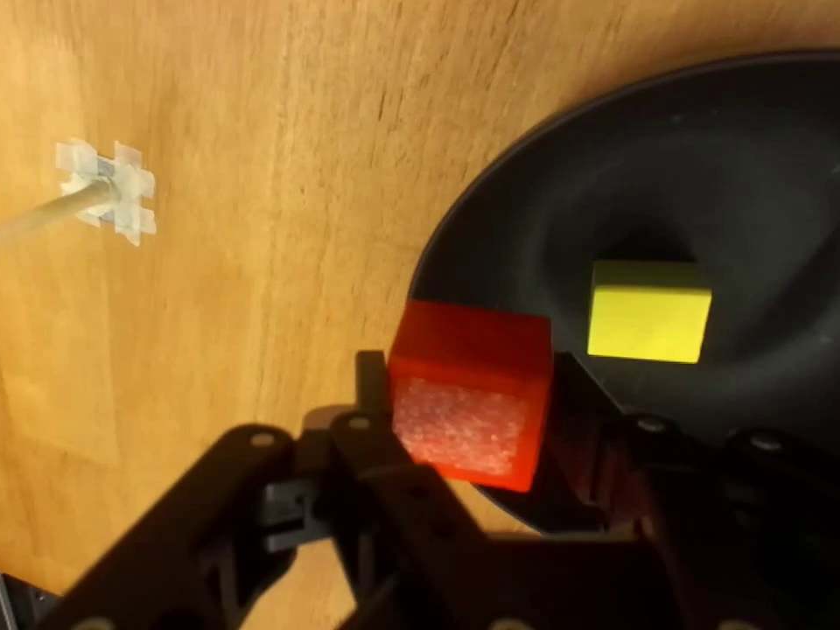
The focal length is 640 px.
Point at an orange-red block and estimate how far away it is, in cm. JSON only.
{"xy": [470, 364], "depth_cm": 14.4}
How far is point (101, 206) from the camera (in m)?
0.291
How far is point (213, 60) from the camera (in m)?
0.236
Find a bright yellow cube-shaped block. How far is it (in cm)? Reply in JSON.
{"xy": [653, 296], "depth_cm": 20.2}
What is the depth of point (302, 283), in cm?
28.2
